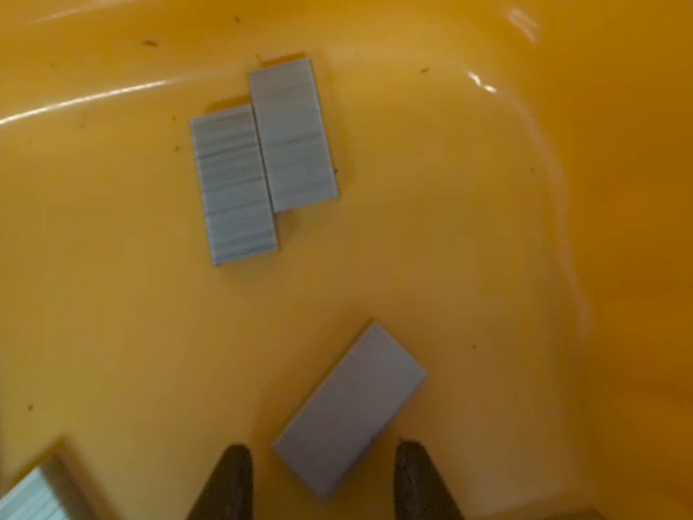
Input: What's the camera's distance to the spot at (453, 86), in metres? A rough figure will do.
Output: 0.10 metres.
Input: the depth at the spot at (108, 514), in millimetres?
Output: 106 millimetres.
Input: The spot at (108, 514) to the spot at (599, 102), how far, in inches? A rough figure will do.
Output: 4 inches.
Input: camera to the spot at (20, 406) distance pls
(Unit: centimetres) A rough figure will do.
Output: 11 centimetres.
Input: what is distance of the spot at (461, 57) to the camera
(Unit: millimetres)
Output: 103 millimetres.
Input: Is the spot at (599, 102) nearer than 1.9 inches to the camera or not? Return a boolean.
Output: False
